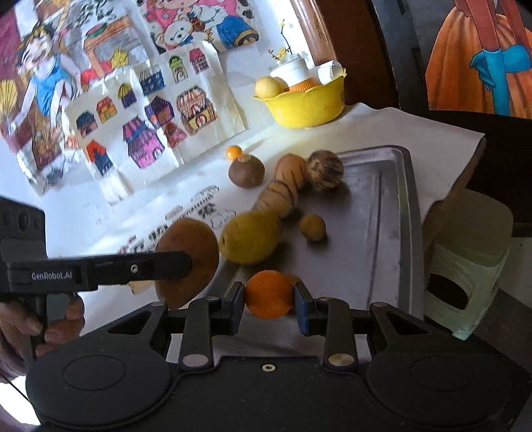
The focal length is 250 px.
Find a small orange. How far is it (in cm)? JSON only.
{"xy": [268, 296], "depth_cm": 13.5}
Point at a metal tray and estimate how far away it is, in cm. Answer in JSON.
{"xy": [370, 258], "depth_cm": 20.8}
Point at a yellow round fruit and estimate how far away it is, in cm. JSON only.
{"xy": [268, 87], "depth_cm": 44.1}
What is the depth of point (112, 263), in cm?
12.2
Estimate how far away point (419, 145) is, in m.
0.33
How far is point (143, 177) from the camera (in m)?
0.49
